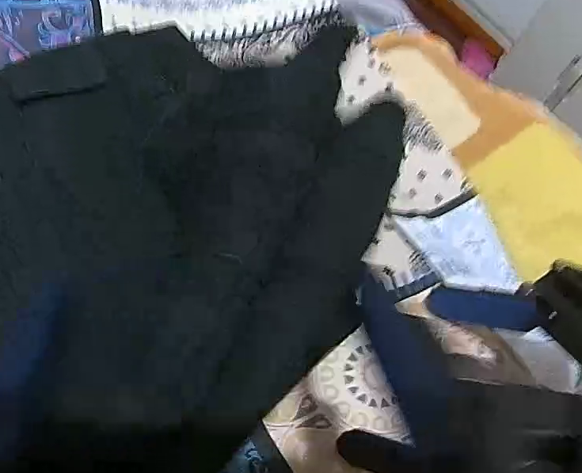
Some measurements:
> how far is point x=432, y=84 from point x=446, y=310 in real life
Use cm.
24.5 centimeters
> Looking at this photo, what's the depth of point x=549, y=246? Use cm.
36.1 centimeters
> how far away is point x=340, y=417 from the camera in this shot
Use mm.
182 millimeters
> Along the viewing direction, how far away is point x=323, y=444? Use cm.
17.5 centimeters
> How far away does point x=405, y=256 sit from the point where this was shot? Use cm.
26.7 centimeters
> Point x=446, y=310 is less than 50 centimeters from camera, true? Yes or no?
yes
